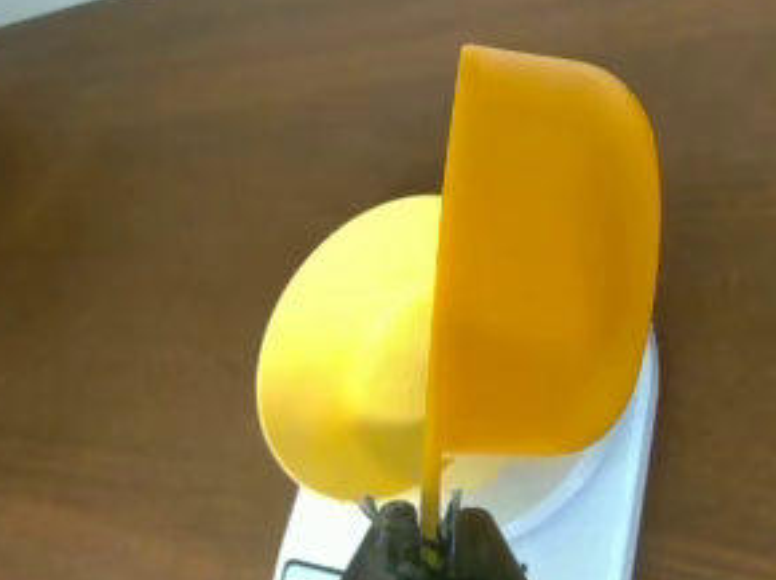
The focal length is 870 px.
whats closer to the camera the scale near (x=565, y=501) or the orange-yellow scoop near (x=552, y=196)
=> the orange-yellow scoop
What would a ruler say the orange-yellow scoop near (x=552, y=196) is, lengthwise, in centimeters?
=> 4.5cm
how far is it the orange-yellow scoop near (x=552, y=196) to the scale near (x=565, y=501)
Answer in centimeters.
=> 24.6cm
